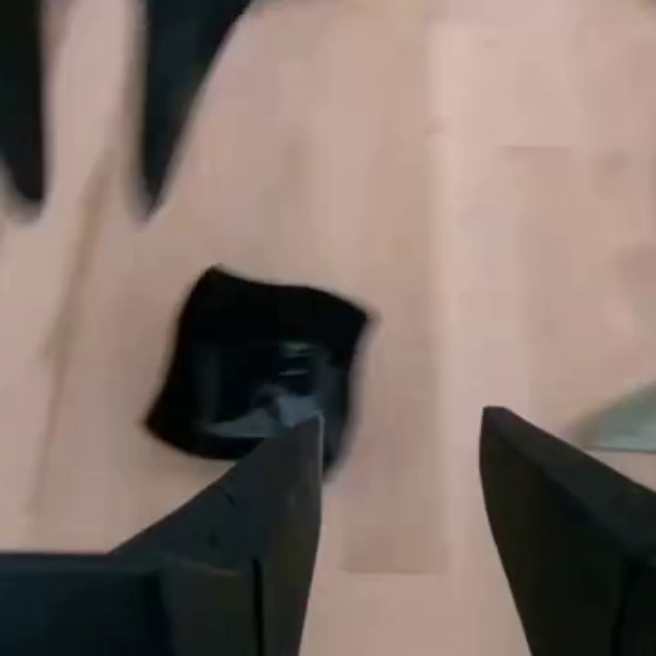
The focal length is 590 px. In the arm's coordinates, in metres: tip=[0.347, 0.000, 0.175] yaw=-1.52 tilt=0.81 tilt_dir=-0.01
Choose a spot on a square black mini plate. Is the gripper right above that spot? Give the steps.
Square black mini plate: at (250, 365)
Going straight down, the gripper lands at: (338, 541)
Offset right in the image ≈ -0.044 m
Offset up in the image ≈ 0.078 m
Image right, in the arm's axes = (cos(yaw), sin(yaw)) = (cos(-1.52), sin(-1.52)) = (0.051, -0.999)
Image up, in the arm's axes = (-sin(yaw), cos(yaw)) = (0.999, 0.051)
Move = offset right × image right + offset up × image up = -0.044 × (0.051, -0.999) + 0.078 × (0.999, 0.051) = (0.076, 0.048) m
New position = tip + move = (0.347, 0.000) + (0.076, 0.048) = (0.423, 0.048) m
Distance to move = √(0.076² + 0.048²) = 0.090 m
Lined up (within 0.02 m)? 0.090 ≥ 0.02, so no
